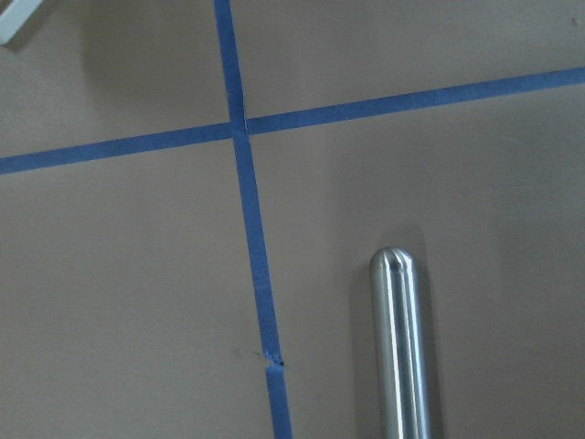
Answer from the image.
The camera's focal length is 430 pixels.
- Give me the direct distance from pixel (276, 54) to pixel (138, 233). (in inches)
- 5.2 in
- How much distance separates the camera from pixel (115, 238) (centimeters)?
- 24.4 cm
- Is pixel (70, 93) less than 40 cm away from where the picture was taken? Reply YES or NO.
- YES
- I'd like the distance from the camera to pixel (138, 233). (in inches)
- 9.6 in
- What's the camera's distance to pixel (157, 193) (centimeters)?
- 24.6 cm
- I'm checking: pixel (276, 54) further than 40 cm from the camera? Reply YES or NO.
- NO
